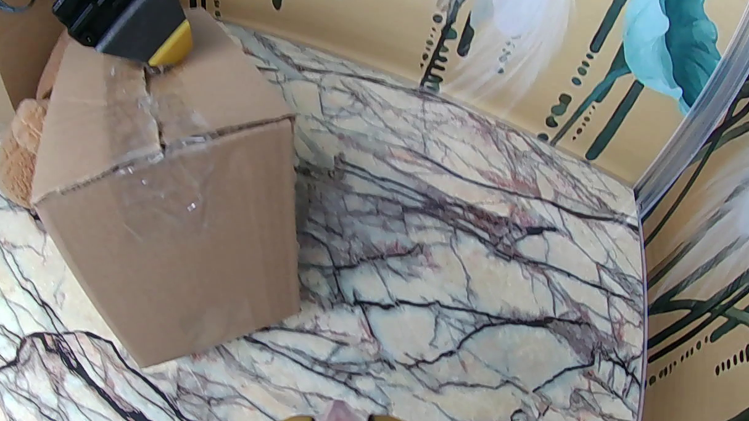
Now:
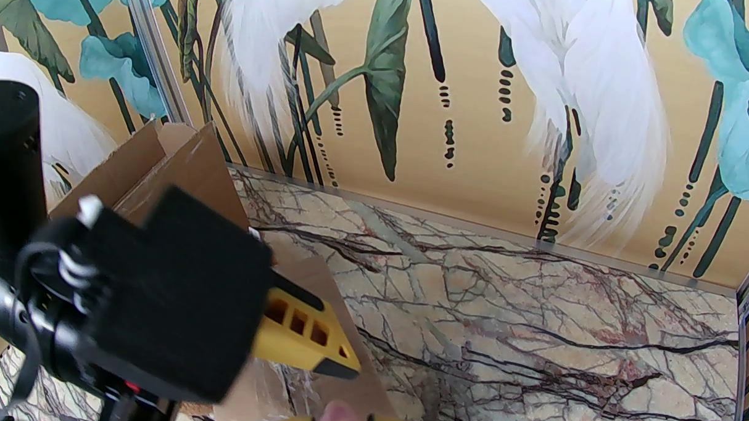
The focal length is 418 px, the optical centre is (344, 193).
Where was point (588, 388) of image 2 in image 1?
[478, 222]
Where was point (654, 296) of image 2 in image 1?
[545, 157]
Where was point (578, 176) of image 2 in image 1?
[472, 21]
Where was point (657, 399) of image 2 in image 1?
[556, 253]
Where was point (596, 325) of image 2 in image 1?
[482, 165]
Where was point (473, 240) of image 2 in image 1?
[353, 69]
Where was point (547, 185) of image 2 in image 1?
[438, 26]
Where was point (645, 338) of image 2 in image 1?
[536, 191]
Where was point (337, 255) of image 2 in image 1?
hidden
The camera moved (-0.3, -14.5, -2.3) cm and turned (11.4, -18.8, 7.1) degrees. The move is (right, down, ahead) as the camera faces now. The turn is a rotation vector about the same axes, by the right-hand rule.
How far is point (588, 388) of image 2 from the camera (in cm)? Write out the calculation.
Same point in image 1: (478, 222)
Lens distortion: too large to triangulate
Depth by eye ≈ 37.7 cm
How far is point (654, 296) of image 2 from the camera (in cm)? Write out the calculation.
Same point in image 1: (545, 157)
Lens distortion: too large to triangulate
Depth by eye ≈ 44.0 cm
